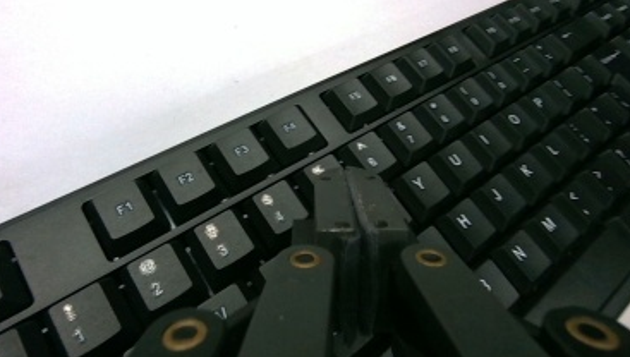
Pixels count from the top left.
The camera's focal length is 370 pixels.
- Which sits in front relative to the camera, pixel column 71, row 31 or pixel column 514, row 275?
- Pixel column 514, row 275
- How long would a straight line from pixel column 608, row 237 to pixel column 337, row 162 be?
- 10.4 centimetres
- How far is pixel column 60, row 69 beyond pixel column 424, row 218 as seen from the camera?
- 2.2 centimetres
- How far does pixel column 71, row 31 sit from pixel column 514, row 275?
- 19.5 centimetres
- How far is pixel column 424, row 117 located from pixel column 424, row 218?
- 4.1 centimetres
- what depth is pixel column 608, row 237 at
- 13.6 centimetres
